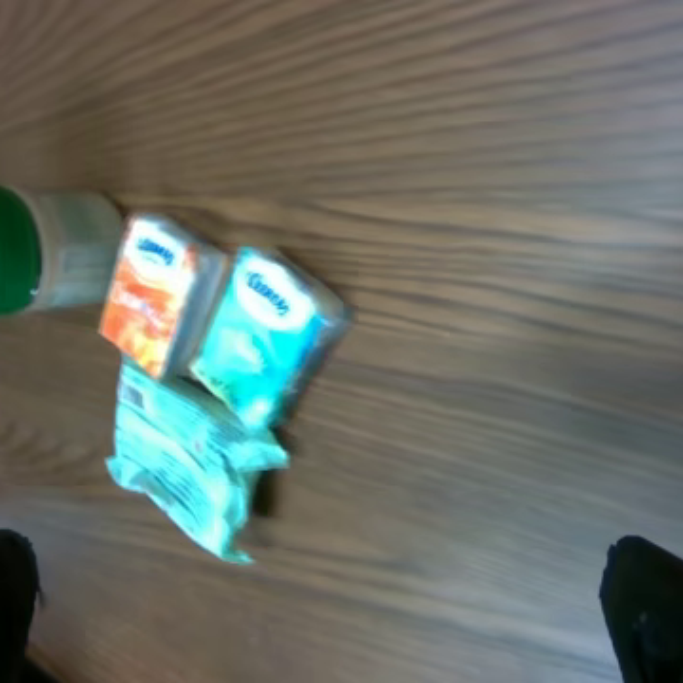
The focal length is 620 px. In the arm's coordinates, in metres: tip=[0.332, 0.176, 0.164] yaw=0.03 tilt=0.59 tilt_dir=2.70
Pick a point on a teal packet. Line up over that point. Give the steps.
Teal packet: pixel (190, 458)
Spot straight below the gripper: (551, 364)
Error right in the picture ≈ -0.166 m
Error up in the picture ≈ -0.063 m
Picture right, in the arm's axes = (cos(yaw), sin(yaw)) = (cos(0.03), sin(0.03)) = (1.000, 0.030)
Picture up, in the arm's axes = (-sin(yaw), cos(yaw)) = (-0.030, 1.000)
Move = error right × picture right + error up × picture up = -0.166 × (1.000, 0.030) + (-0.063) × (-0.030, 1.000) = (-0.164, -0.068) m
New position = tip + move = (0.332, 0.176) + (-0.164, -0.068) = (0.168, 0.108) m
Distance to move = √((-0.164)² + (-0.068)²) = 0.178 m
Lined up before moving (within 0.02 m)? 0.178 ≥ 0.02, so no
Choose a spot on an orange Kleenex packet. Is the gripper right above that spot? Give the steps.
Orange Kleenex packet: pixel (169, 266)
Spot straight below the gripper: (551, 364)
Error right in the picture ≈ -0.178 m
Error up in the picture ≈ 0.033 m
Picture right, in the arm's axes = (cos(yaw), sin(yaw)) = (cos(0.03), sin(0.03)) = (1.000, 0.030)
Picture up, in the arm's axes = (-sin(yaw), cos(yaw)) = (-0.030, 1.000)
Move = error right × picture right + error up × picture up = -0.178 × (1.000, 0.030) + 0.033 × (-0.030, 1.000) = (-0.179, 0.028) m
New position = tip + move = (0.332, 0.176) + (-0.179, 0.028) = (0.153, 0.204) m
Distance to move = √((-0.179)² + 0.028²) = 0.181 m
Lined up (within 0.02 m)? 0.181 ≥ 0.02, so no
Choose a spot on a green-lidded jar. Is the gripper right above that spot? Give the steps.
Green-lidded jar: pixel (18, 245)
Spot straight below the gripper: (551, 364)
Error right in the picture ≈ -0.235 m
Error up in the picture ≈ 0.044 m
Picture right, in the arm's axes = (cos(yaw), sin(yaw)) = (cos(0.03), sin(0.03)) = (1.000, 0.030)
Picture up, in the arm's axes = (-sin(yaw), cos(yaw)) = (-0.030, 1.000)
Move = error right × picture right + error up × picture up = -0.235 × (1.000, 0.030) + 0.044 × (-0.030, 1.000) = (-0.236, 0.037) m
New position = tip + move = (0.332, 0.176) + (-0.236, 0.037) = (0.096, 0.213) m
Distance to move = √((-0.236)² + 0.037²) = 0.239 m
Lined up (within 0.02 m)? 0.239 ≥ 0.02, so no
